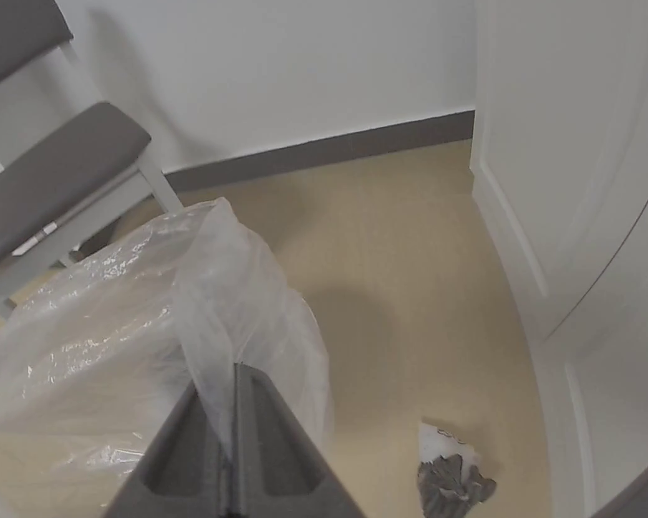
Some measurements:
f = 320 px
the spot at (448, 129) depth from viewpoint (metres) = 0.85
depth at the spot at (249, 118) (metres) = 0.78
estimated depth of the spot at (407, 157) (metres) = 0.88
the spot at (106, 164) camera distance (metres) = 0.34
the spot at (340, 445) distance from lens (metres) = 0.52
